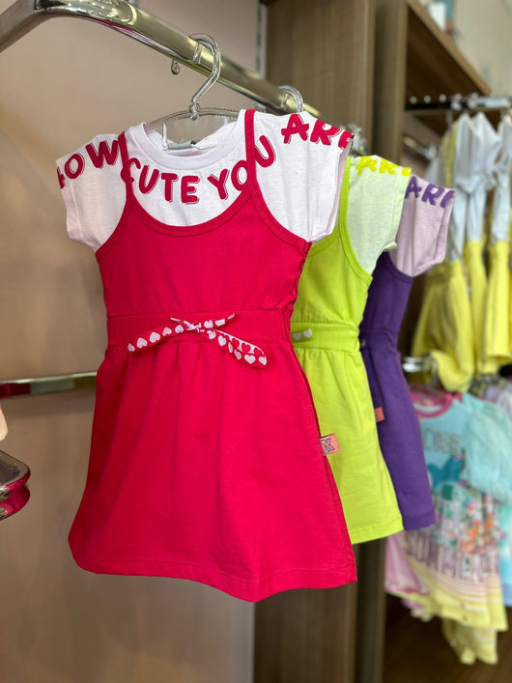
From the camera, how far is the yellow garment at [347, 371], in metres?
roughly 0.942 metres
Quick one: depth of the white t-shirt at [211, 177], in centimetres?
roughly 79.3 centimetres
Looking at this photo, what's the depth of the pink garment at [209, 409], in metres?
roughly 0.786 metres
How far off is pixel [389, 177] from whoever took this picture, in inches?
roughly 36.1 inches
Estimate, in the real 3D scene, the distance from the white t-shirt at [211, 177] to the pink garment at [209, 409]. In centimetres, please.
roughly 23.7 centimetres
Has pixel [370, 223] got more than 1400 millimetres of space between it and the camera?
no
